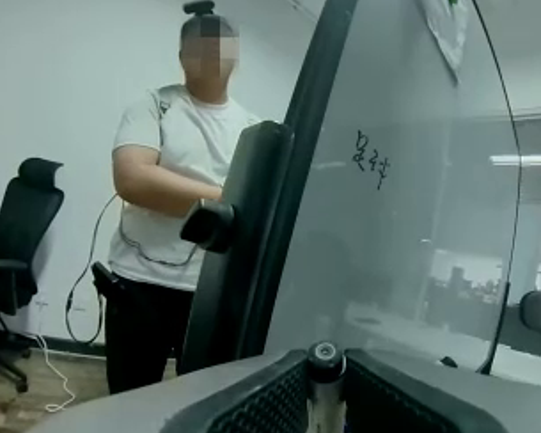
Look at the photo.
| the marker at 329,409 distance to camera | 9.8 cm. |
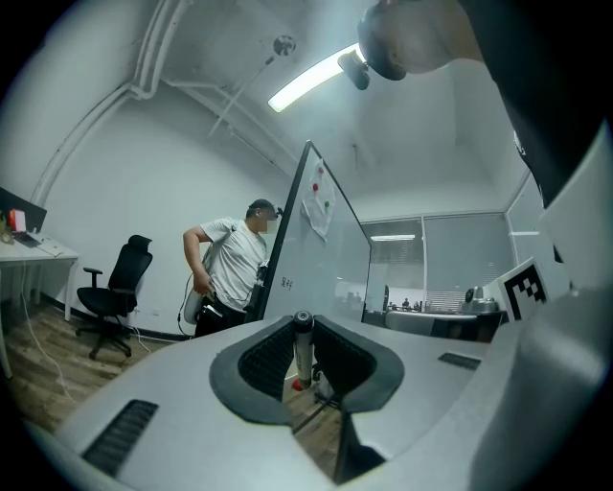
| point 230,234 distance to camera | 78.4 cm. |
